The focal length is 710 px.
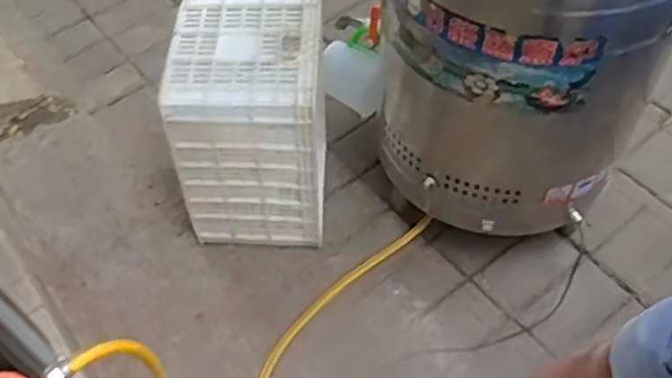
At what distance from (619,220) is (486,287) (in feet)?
1.295

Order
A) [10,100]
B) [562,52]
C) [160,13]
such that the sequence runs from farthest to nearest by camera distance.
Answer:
1. [160,13]
2. [10,100]
3. [562,52]

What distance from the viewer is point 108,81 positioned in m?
2.058

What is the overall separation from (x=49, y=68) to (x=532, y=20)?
1501 millimetres

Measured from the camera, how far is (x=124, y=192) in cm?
176.9

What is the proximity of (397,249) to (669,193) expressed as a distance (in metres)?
0.706

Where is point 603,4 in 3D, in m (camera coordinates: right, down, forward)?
(0.408, -0.283, 1.100)

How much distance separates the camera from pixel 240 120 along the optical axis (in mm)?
1359

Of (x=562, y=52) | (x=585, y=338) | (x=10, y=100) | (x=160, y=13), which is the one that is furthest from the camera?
(x=160, y=13)

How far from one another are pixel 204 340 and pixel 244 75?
637mm

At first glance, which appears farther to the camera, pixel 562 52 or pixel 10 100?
pixel 10 100

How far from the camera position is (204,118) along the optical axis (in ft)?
4.468

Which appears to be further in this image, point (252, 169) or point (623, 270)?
point (623, 270)

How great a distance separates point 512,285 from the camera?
164.9 cm

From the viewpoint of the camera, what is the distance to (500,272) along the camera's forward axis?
5.488ft

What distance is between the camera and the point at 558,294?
1629mm

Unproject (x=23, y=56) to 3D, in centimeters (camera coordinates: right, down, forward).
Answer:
(-93.6, -39.7, 208.2)

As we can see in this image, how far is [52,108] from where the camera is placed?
6.437 ft

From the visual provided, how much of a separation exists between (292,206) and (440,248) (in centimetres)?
38.4

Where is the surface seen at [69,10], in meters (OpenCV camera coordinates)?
(-0.872, -0.585, 2.278)

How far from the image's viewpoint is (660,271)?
5.557 feet

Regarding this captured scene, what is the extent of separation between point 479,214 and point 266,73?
549 mm

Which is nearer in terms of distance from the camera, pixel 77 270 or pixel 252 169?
pixel 252 169
